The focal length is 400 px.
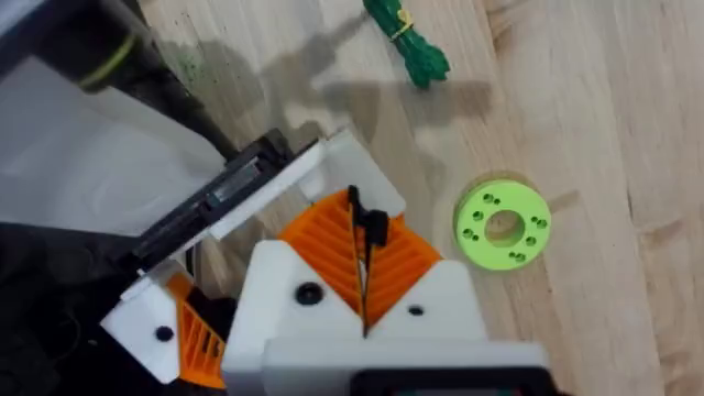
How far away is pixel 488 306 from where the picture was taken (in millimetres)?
417

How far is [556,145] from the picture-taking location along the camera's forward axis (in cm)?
37.7

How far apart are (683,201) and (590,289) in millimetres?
121

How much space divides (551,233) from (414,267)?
29.1 centimetres

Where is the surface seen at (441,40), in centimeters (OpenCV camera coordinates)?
(7.5, -13.5, 35.7)

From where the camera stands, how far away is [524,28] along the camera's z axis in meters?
0.353

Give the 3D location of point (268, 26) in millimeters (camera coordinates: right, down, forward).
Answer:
(-78, -146, 357)

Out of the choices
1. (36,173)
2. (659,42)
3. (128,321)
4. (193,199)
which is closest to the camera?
(36,173)

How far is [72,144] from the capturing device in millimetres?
128

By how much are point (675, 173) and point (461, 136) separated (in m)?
0.208

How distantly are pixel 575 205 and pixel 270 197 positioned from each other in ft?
1.051

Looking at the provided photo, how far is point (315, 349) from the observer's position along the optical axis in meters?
0.110

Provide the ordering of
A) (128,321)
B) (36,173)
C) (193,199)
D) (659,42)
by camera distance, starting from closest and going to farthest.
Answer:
(36,173), (193,199), (128,321), (659,42)

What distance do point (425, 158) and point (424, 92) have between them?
61 mm

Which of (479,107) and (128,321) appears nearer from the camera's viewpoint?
(128,321)

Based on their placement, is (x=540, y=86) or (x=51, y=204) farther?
(x=540, y=86)

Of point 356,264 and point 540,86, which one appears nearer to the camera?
point 356,264

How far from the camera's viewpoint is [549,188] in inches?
15.23

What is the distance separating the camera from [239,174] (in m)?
0.191

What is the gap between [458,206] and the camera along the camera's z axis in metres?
0.387

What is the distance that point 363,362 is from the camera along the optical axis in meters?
0.105

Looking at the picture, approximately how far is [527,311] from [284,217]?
26.9 cm

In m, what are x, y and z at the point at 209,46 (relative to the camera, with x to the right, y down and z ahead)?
(-0.133, -0.131, 0.362)
